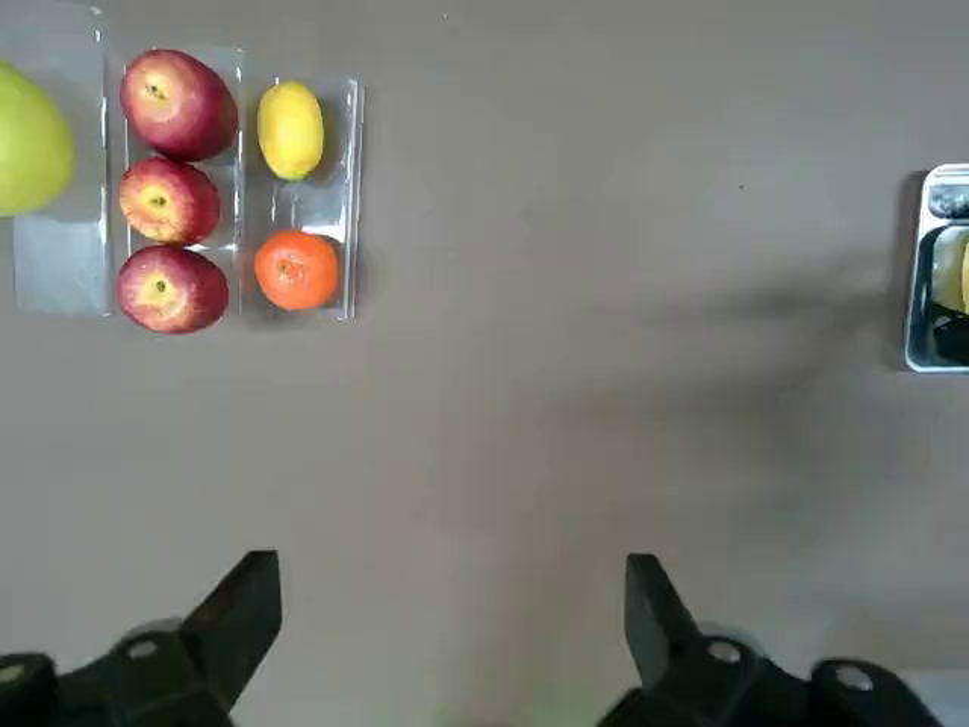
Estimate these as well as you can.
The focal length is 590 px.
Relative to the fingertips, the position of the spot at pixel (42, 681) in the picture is lower.
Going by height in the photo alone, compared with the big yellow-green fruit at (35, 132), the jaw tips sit lower.
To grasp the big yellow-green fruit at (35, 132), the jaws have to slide left.
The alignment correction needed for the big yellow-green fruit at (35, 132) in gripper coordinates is 30.2 cm left and 18.1 cm up.
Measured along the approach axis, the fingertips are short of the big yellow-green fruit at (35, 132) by 25.9 cm.
